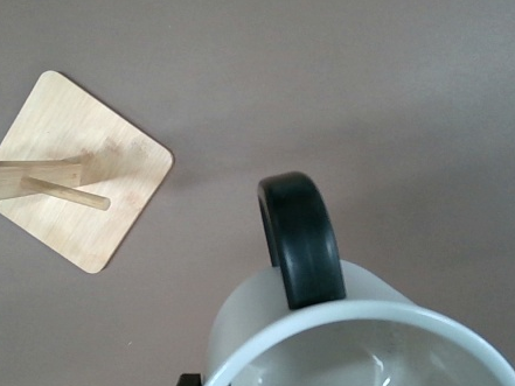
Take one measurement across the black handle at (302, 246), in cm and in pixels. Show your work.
Real size ≈ 3.6 cm
Endpoints: (285, 174), (316, 304)
Size in the image = √((316 - 285)² + (304 - 174)²) = 134 px
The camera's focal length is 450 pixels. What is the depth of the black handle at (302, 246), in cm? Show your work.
Depth = focal length · real size / size in the image = 450 · 3.6 / 134 = 12.1 cm
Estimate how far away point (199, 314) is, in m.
0.512
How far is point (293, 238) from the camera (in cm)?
11.6
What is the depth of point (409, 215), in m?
0.481
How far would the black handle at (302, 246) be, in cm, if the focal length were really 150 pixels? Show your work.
Depth = focal length · real size / size in the image = 150 · 3.6 / 134 = 4.0 cm
